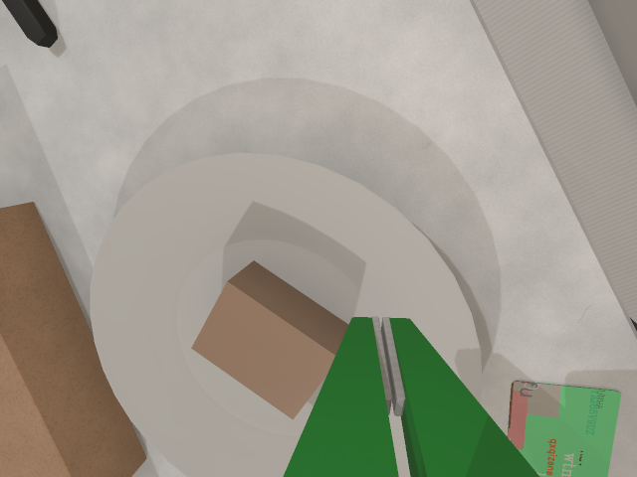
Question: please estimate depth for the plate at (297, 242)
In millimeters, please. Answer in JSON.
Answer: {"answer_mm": 230}

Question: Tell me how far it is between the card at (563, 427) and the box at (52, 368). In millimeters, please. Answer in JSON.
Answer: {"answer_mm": 330}

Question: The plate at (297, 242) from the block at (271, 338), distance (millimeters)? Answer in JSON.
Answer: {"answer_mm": 57}

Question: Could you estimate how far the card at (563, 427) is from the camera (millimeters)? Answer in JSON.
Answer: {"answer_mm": 223}

